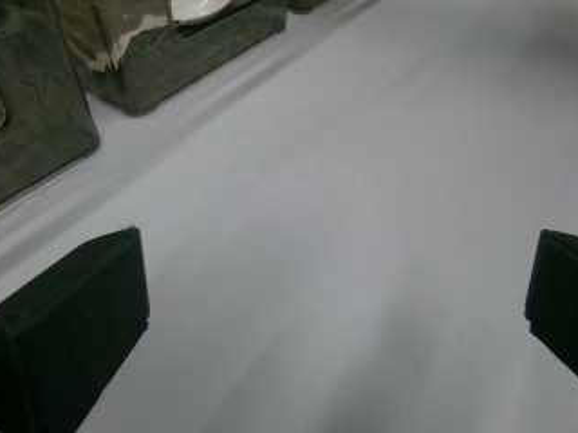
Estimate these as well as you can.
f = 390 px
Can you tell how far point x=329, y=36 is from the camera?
~295 mm.
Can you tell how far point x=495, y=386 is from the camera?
~137 mm.
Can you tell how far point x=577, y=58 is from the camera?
~298 mm.
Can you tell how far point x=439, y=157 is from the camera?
~214 mm.
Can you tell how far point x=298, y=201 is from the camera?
~188 mm.
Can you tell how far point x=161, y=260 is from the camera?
~163 mm.
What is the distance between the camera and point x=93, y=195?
~184 mm.
